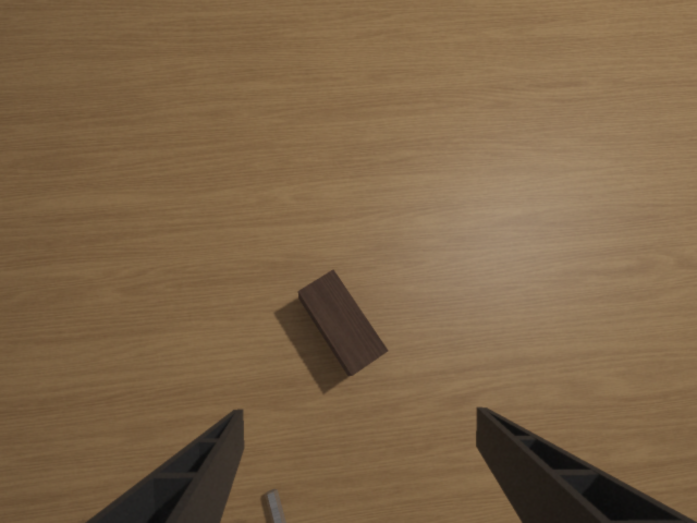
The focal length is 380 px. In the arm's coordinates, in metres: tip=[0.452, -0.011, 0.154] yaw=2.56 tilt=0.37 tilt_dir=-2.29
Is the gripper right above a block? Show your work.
Block: pixel (341, 323)
Going straight down, the gripper lands at: (333, 403)
Error right in the picture ≈ 0.004 m
Error up in the picture ≈ 0.048 m
Picture right, in the arm's axes = (cos(yaw), sin(yaw)) = (cos(2.56), sin(2.56)) = (-0.836, 0.549)
Picture up, in the arm's axes = (-sin(yaw), cos(yaw)) = (-0.549, -0.836)
Move = error right × picture right + error up × picture up = 0.004 × (-0.836, 0.549) + 0.048 × (-0.549, -0.836) = (-0.030, -0.038) m
Target = tip + move = (0.452, -0.011) + (-0.030, -0.038) = (0.422, -0.049) m
Length of the move = √((-0.030)² + (-0.038)²) = 0.048 m
Lined up (within 0.02 m)? 0.048 ≥ 0.02, so no
